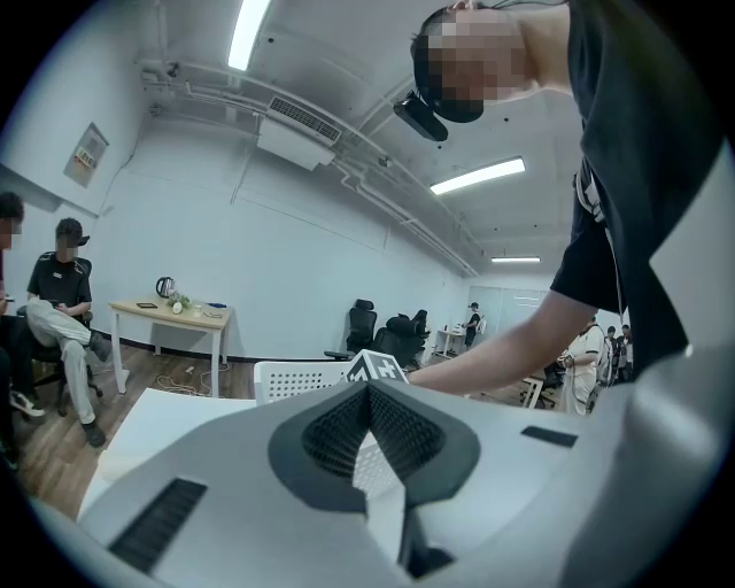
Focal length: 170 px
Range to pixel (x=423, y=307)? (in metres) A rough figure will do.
The camera is 4.4 m from pixel (x=423, y=307).
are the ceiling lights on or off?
the ceiling lights are switched on.
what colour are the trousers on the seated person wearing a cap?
light grey
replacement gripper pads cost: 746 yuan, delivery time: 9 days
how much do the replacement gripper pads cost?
746 yuan
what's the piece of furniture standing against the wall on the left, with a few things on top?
a wooden-topped table with white legs
